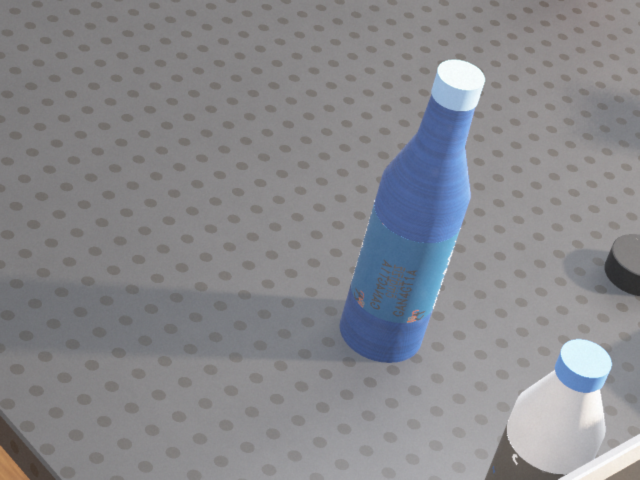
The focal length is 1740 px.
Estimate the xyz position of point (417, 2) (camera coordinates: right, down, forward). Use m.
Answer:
(0.087, -0.213, 1.560)

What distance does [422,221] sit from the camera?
1.128 m

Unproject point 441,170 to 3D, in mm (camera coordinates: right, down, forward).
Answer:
(78, -44, 1113)

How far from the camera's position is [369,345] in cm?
120.7

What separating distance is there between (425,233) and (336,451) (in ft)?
0.509

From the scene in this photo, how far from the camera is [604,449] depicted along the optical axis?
1195 millimetres

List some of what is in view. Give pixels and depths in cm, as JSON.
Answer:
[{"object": "bottle", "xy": [556, 419], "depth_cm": 101.1}]

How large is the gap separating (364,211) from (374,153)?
0.240 ft

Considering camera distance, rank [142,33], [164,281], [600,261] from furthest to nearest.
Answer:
[142,33] → [600,261] → [164,281]

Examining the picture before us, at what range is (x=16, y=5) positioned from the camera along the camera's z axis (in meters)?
1.438

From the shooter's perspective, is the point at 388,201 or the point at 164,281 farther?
the point at 164,281

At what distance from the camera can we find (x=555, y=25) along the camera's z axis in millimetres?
1576

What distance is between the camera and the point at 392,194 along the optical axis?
1.130 meters

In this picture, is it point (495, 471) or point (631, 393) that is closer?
point (495, 471)

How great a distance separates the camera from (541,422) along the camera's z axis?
3.331 ft

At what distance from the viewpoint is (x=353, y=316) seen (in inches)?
47.45

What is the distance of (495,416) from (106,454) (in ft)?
0.896

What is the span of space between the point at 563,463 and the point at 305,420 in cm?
20.7
